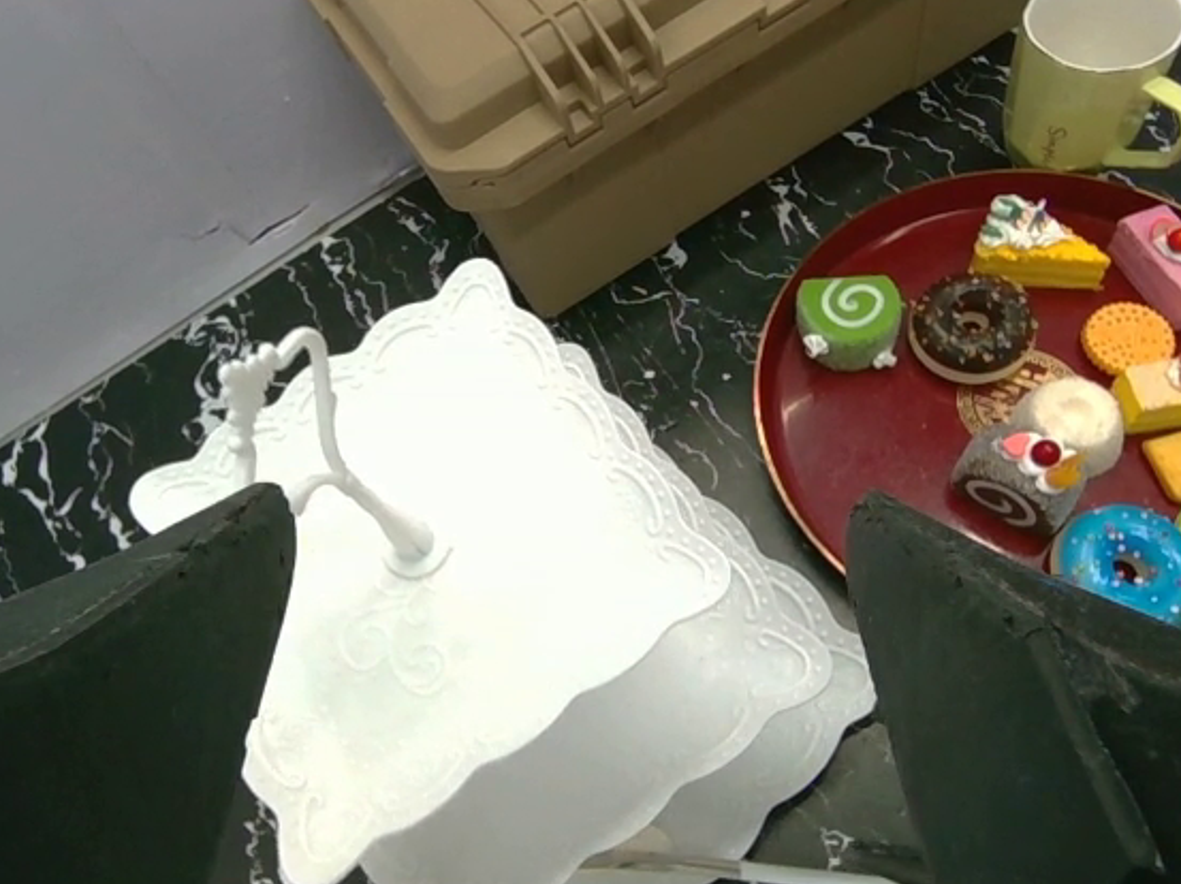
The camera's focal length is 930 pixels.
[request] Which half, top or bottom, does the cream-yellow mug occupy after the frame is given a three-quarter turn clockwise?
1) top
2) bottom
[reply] 1) top
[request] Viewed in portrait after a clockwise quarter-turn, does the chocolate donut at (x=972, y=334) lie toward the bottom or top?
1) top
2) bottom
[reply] 2) bottom
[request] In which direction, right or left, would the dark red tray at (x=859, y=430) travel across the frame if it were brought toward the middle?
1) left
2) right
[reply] 1) left
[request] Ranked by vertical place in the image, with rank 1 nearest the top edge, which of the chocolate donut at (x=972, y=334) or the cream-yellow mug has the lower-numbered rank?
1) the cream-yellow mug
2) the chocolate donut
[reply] 1) the cream-yellow mug
